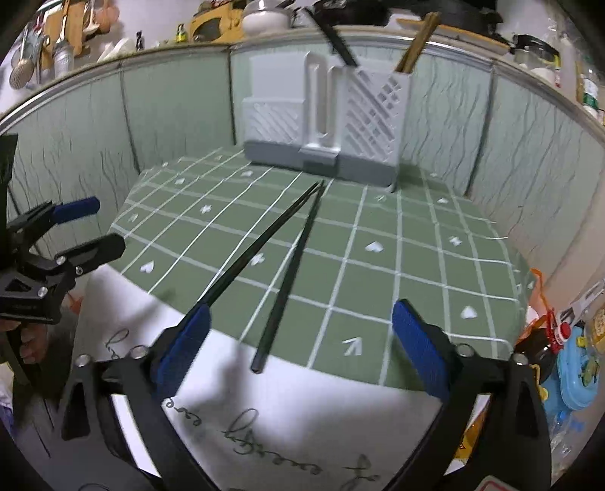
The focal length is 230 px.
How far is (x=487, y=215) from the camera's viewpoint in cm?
49.1

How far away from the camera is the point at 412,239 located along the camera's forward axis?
0.23 metres

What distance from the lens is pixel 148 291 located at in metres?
0.17

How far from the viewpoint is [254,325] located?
0.15 meters

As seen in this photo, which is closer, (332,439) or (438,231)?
(332,439)

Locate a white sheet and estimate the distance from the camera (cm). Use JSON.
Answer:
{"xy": [302, 415], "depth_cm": 10.6}

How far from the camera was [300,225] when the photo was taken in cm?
23.7

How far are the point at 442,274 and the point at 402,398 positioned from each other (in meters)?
0.12

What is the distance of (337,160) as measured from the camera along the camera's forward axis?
301mm

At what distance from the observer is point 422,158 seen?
21.66 inches

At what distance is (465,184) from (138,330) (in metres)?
0.72

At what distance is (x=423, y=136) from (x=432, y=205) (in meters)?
0.36

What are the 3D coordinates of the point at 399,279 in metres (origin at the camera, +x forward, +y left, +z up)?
(0.185, -0.085, -0.033)

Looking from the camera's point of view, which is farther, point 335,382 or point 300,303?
point 300,303

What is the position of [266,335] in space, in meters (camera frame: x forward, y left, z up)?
(0.148, 0.023, -0.064)

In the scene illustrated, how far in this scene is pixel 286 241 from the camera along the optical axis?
21.8cm

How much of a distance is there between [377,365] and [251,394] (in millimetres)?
82

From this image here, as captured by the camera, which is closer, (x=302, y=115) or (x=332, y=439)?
(x=332, y=439)
